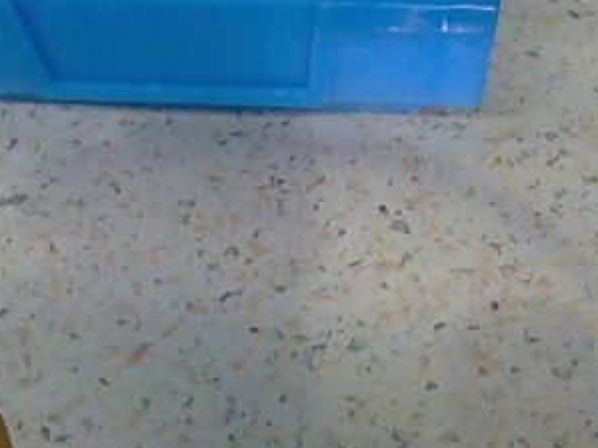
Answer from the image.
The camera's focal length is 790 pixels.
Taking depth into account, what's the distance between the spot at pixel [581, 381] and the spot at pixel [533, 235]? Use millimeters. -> 41
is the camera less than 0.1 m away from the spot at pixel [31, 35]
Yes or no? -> No.
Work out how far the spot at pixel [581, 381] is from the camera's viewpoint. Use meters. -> 0.176
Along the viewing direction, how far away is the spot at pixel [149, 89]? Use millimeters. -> 200
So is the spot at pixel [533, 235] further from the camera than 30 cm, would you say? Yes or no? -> No.
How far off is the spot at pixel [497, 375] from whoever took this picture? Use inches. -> 7.0
